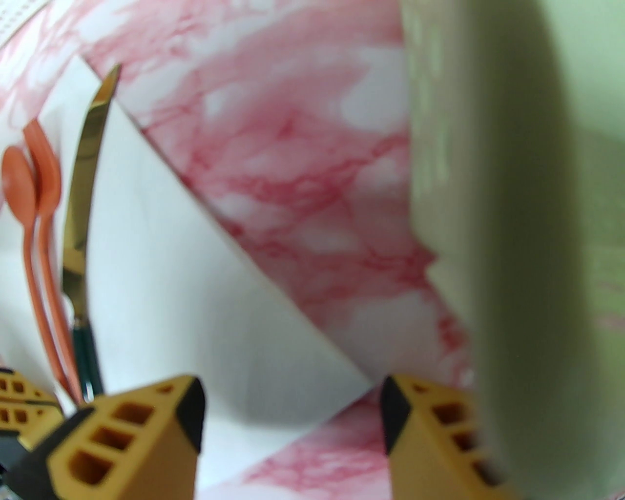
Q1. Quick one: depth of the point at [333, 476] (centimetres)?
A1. 9.9 centimetres, roughly.

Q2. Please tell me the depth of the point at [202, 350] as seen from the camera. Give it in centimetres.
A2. Estimated at 10.7 centimetres.

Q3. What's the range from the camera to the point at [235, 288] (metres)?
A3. The camera is 0.103 metres from the point at [235, 288].

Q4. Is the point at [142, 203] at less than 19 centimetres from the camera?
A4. yep

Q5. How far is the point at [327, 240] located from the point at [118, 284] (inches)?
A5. Close to 3.3 inches.

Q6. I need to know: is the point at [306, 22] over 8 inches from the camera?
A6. nope

